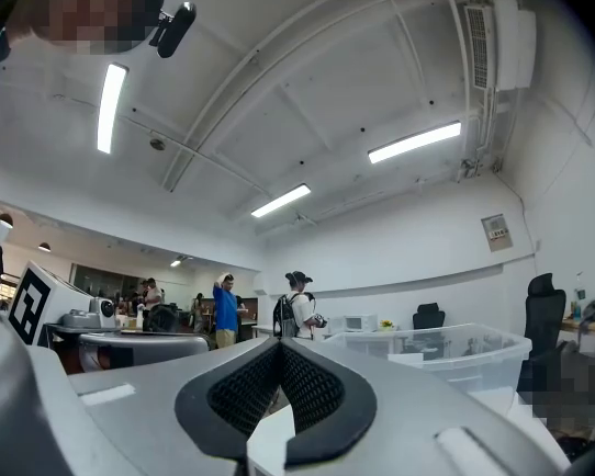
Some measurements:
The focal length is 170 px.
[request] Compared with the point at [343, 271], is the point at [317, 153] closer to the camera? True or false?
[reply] True
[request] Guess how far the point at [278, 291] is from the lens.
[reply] 3.98 m
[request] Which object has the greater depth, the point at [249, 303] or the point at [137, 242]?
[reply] The point at [249, 303]
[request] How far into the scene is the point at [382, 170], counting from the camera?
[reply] 2.65 m
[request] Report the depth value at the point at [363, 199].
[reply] 2.85 m
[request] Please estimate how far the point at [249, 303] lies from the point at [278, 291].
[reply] 1.17 m
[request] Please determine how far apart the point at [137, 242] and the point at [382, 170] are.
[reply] 4.39 m
